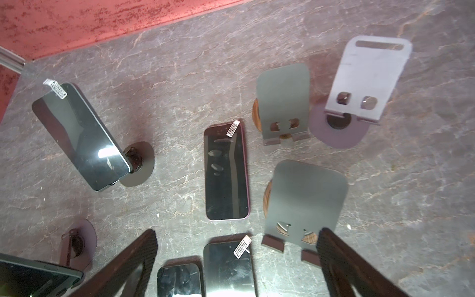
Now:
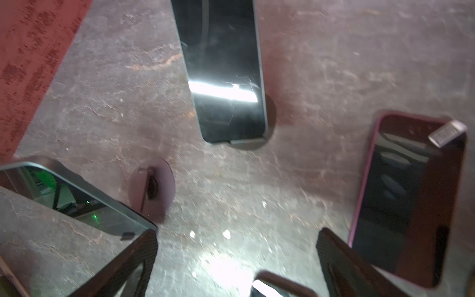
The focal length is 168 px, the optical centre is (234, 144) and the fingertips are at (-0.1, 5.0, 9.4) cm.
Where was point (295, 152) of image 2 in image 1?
[169, 171]
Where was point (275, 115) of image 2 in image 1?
[153, 152]
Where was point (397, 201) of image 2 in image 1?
[221, 175]
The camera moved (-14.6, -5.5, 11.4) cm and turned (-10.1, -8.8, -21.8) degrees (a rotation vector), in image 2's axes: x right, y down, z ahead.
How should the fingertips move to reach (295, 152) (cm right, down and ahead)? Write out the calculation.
In image 1: (169, 171)
Lens distortion: small
Corrected for the turn = (169, 171) rotated by (10.1, 8.8, 21.8) degrees = (197, 121)
Parallax in x = 197 - 295 = -98 px
Pixels from centre = 197 - 234 = -37 px
Depth = (focal length · move right - pixels from centre · move ahead) / parallax = (168 · (-14.6) - (-37) · 11.4) / (-98) = (-2452.8 - (-421.8)) / (-98) = -2031 / (-98) = 20.7 cm
Right of the camera = (x - centre x) · depth / focal length = (295 - 234) · 20.7 / 168 = 7.5 cm
Down from the camera = (y - centre y) · depth / focal length = (152 - 144) · 20.7 / 168 = 1.0 cm
Offset = (right, down, depth) - fingertips = (7.5, 1.0, 20.7) - (-0.1, 5.0, 9.4) = (7.6, -4.0, 11.3) cm
Between the fingers? no
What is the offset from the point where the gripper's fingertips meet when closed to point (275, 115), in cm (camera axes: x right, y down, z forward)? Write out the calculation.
In image 1: (153, 152)
Lens distortion: small
Corrected for the turn = (153, 152) rotated by (10.1, 8.8, 21.8) degrees = (189, 98)
Parallax in x = 189 - 275 = -86 px
Pixels from centre = 189 - 234 = -45 px
Depth = (focal length · move right - pixels from centre · move ahead) / parallax = (168 · (-14.6) - (-45) · 11.4) / (-86) = (-2452.8 - (-513)) / (-86) = -1939.8 / (-86) = 22.6 cm
Right of the camera ≈ 5.5 cm
Down from the camera ≈ -3.7 cm
Offset = (right, down, depth) - fingertips = (5.5, -3.7, 22.6) - (-0.1, 5.0, 9.4) = (5.6, -8.7, 13.2) cm
Between the fingers? no
